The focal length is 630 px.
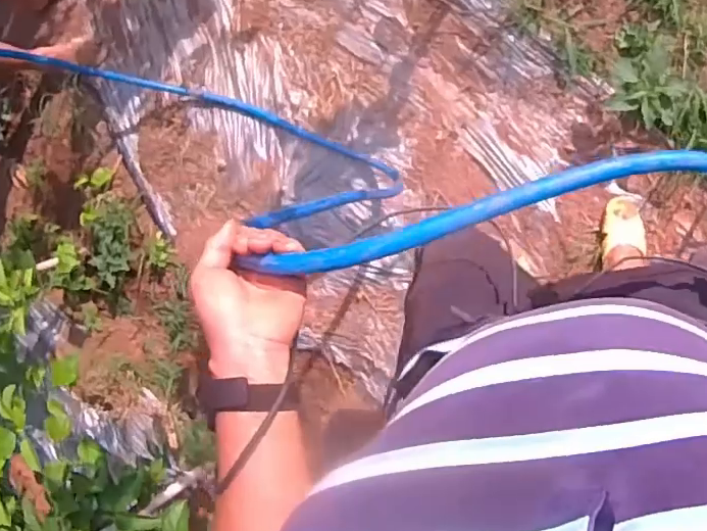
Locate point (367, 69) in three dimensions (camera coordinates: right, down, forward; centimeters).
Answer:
(2.6, -45.4, 142.5)

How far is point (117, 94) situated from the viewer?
1.545 m

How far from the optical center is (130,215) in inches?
61.04

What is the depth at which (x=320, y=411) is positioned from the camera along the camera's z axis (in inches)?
56.98

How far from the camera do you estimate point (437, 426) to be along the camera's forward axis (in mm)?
333

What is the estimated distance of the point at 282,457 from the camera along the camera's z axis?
48.4 centimetres

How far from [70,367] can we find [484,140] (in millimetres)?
1031

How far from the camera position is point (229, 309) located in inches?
19.19

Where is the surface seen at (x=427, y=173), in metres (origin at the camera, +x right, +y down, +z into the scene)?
(0.160, -0.201, 1.357)

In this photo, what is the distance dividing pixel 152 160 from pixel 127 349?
49.4 cm

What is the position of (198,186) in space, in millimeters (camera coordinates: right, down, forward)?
(-383, -179, 1505)

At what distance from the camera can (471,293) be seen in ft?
2.340

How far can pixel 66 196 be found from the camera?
167.1 cm

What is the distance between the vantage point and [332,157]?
1418 mm
